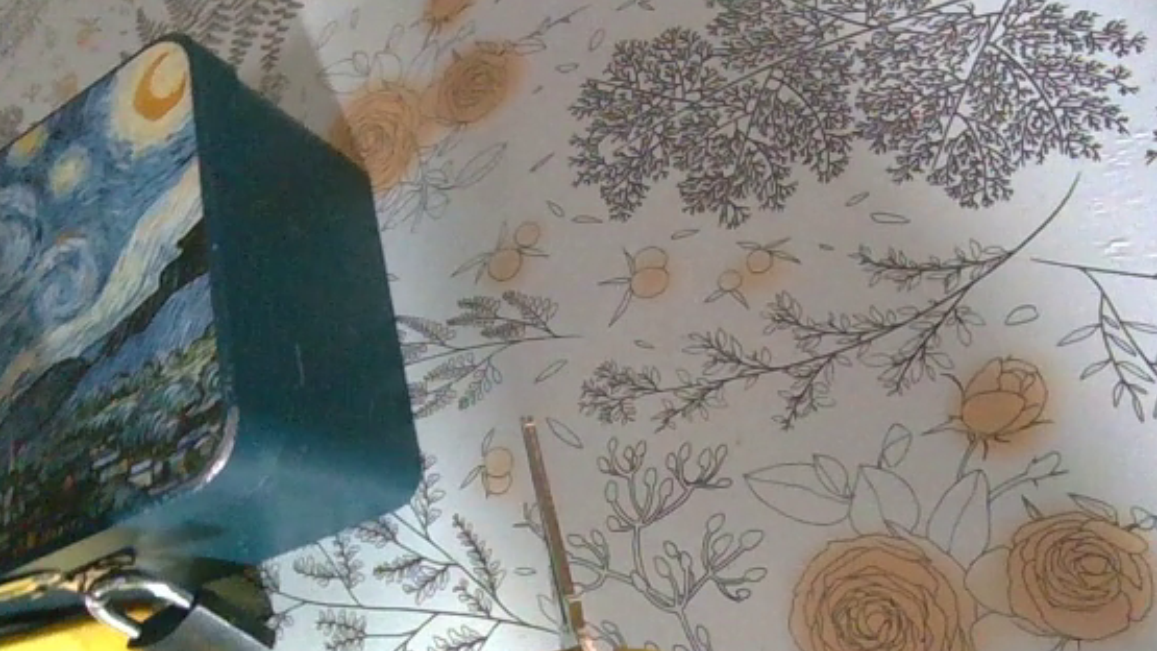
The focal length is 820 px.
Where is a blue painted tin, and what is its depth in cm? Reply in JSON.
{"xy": [157, 378], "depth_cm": 18.8}
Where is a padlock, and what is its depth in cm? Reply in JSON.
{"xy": [199, 629], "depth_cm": 22.7}
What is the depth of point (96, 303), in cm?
20.4
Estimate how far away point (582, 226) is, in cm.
23.8
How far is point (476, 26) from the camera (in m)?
0.274
